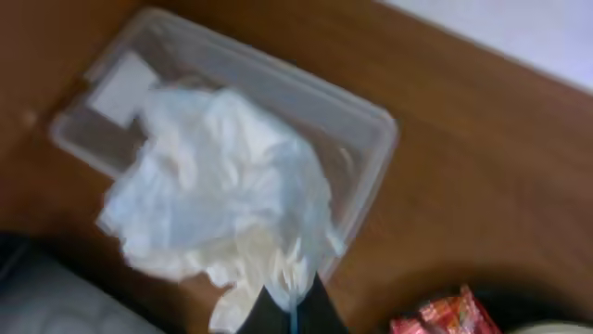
1. What is the depth value of point x=373, y=82 in centimetres?
Somewhere near 42.6 centimeters.
2. is there a red snack wrapper here
(yes/no)
yes
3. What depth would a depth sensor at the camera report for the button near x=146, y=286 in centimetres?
This photo doesn't show any button.
